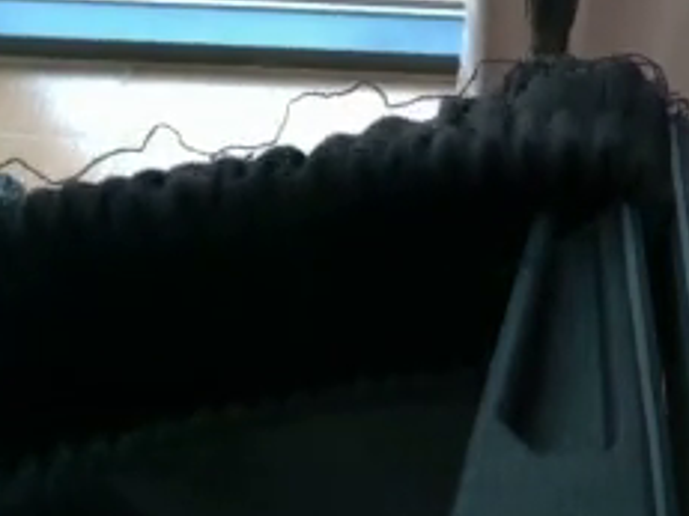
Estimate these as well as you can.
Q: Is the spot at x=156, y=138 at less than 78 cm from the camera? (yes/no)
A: No
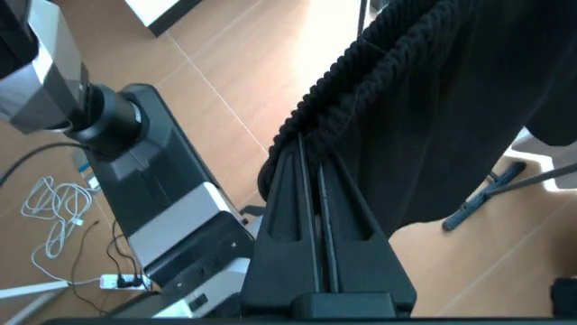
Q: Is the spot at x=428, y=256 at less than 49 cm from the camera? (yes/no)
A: No
